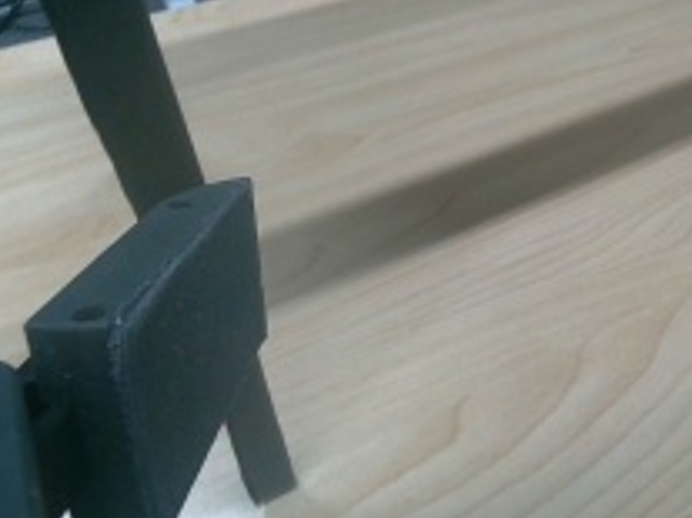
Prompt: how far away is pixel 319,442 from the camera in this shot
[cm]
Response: 24.7 cm.

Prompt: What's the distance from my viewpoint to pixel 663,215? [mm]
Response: 304 mm.

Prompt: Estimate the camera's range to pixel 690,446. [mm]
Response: 230 mm.

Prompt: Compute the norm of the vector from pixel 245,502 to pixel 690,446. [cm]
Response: 14.5 cm.

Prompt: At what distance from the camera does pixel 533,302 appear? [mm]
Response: 278 mm.

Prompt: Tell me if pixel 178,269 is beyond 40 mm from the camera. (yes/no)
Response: Yes.

